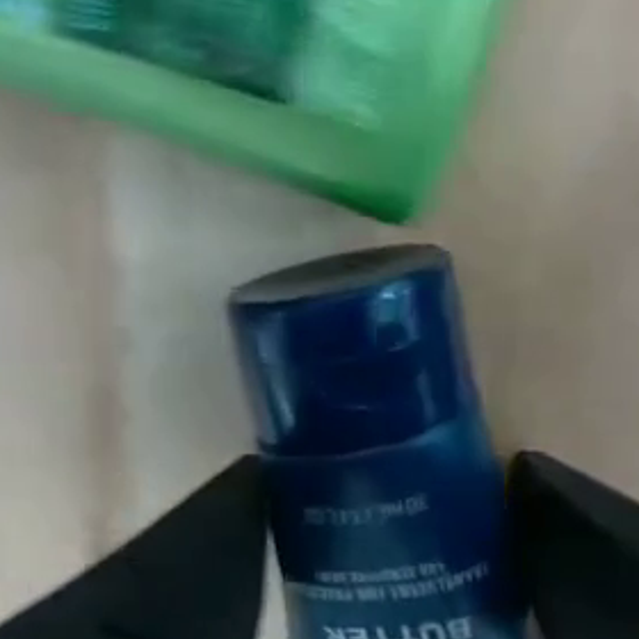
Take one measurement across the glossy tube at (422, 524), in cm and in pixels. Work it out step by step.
True size ≈ 2.9 cm
Edges: (278, 551), (504, 510)
Size in pixels = √((504 - 278)² + (551 - 510)²) = 230 px
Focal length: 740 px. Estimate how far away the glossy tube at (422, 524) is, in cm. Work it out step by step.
Distance from the camera = focal length · true size / size in pixels = 740 · 2.9 / 230 = 9.3 cm
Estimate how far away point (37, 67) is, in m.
0.083
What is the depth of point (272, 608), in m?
0.116
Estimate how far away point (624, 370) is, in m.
0.103
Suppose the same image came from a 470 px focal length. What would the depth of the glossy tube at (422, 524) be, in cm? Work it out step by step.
Distance from the camera = focal length · true size / size in pixels = 470 · 2.9 / 230 = 5.9 cm
